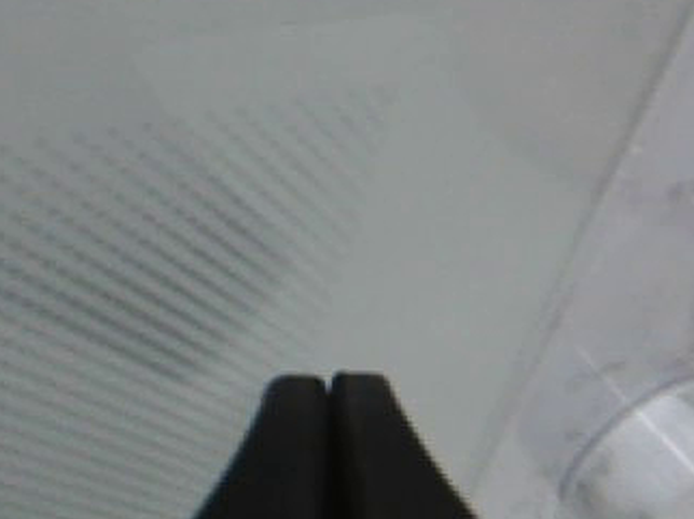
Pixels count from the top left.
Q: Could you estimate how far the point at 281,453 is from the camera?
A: 99 millimeters
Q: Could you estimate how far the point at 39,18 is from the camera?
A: 87 millimeters
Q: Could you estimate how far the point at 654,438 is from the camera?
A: 216 millimeters
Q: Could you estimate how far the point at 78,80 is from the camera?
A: 93 millimeters
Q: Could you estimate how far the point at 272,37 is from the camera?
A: 103 millimeters
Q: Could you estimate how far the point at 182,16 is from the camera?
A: 95 millimeters
